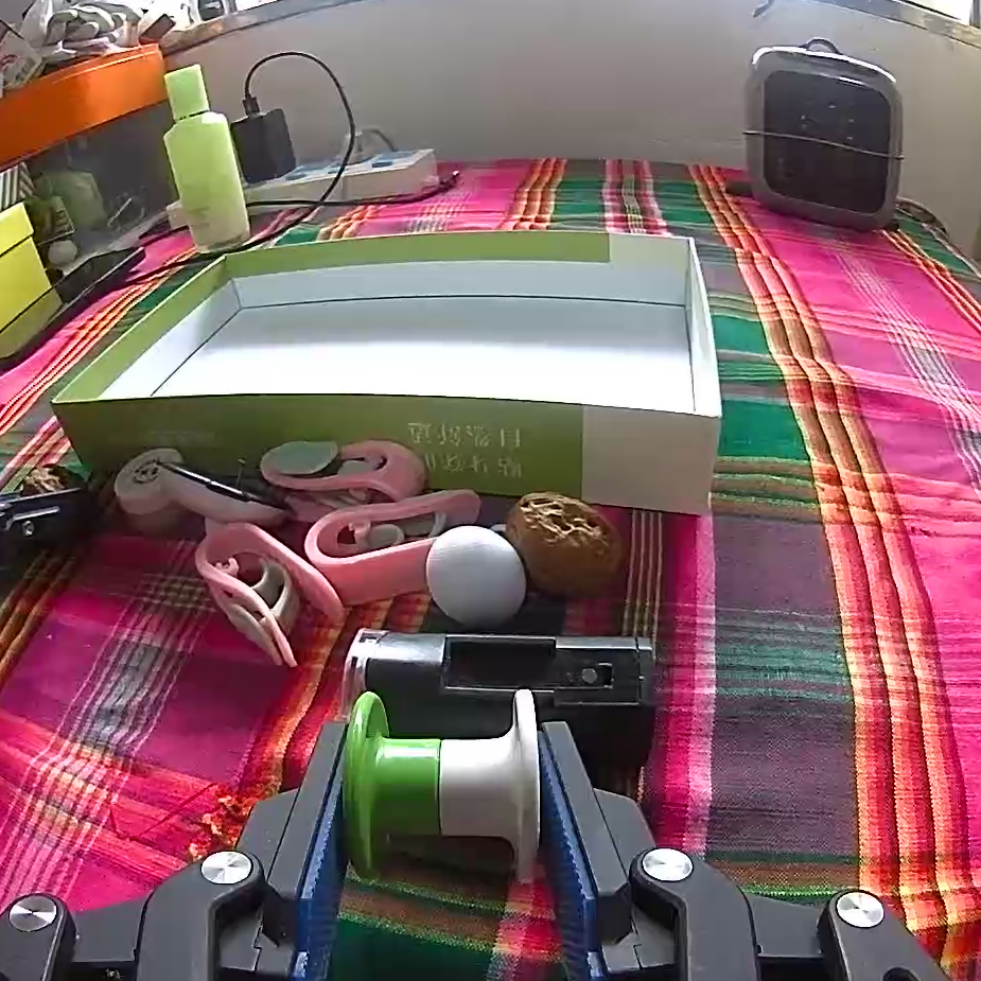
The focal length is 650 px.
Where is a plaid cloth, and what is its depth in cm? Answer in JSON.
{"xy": [958, 679], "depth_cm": 13.0}
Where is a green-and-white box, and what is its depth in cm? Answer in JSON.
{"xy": [522, 357], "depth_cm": 25.0}
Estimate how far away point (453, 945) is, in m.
0.113
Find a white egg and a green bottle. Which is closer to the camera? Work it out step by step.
White egg: at (474, 573), depth ≈ 15.4 cm
Green bottle: at (197, 142), depth ≈ 37.6 cm
Depths: 15.4 < 37.6
Closer: white egg
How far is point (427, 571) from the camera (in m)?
0.162
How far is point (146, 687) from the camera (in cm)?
16.8
